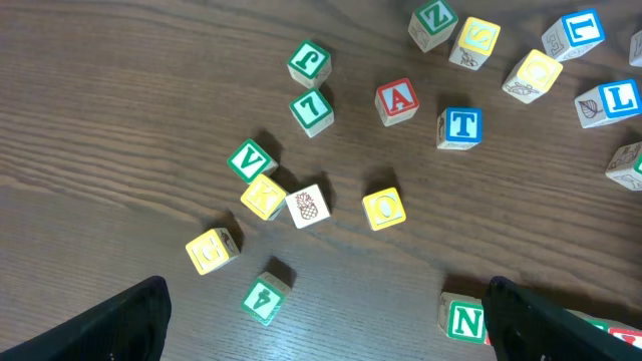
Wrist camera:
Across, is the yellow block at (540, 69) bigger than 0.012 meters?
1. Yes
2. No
1

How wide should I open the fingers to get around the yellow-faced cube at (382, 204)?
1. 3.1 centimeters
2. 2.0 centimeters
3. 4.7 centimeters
1

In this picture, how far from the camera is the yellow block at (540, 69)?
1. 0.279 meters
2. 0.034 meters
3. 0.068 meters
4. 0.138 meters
1

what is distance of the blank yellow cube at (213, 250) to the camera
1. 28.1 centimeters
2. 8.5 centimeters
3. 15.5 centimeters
1

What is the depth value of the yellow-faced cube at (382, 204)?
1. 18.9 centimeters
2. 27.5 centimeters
2

